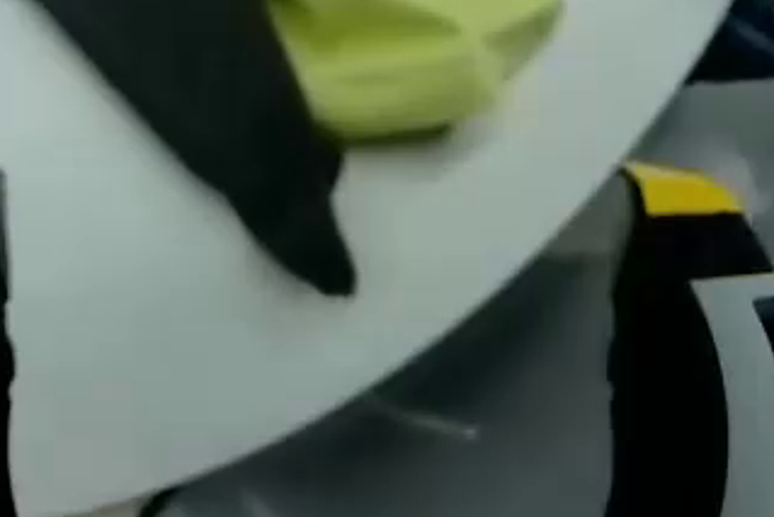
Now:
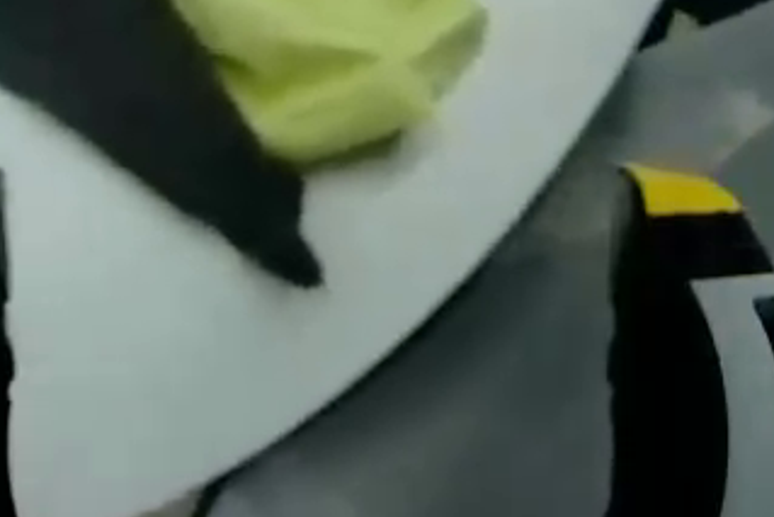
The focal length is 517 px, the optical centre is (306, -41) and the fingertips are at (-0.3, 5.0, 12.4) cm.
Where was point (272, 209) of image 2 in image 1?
[304, 184]
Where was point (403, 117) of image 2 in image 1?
[465, 103]
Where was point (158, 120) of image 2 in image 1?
[188, 51]
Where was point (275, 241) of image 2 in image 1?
[303, 220]
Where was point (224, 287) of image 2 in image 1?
[233, 266]
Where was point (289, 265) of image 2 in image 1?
[312, 252]
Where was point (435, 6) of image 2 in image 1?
out of view
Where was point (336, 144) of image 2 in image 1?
[390, 119]
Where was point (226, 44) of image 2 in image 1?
out of view
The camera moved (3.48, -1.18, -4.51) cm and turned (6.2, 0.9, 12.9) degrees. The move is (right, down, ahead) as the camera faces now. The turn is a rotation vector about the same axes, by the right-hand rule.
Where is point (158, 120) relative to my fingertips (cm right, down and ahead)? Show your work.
In image 1: (188, 51)
Lens distortion: too large to triangulate
Depth ≈ 24.2 cm
Right of the camera ≈ -7.4 cm
Down from the camera ≈ 8.0 cm
From the fingertips = (right, down, depth) - fingertips = (-7.4, 8.0, 24.2) - (-0.3, 5.0, 12.4) = (-7.1, 3.0, 11.8) cm
Between the fingers? no
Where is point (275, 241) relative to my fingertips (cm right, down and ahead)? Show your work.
In image 1: (303, 220)
Lens distortion: too large to triangulate
Depth ≈ 20.3 cm
Right of the camera ≈ -1.4 cm
Down from the camera ≈ 12.4 cm
From the fingertips = (right, down, depth) - fingertips = (-1.4, 12.4, 20.3) - (-0.3, 5.0, 12.4) = (-1.1, 7.4, 7.9) cm
Between the fingers? no
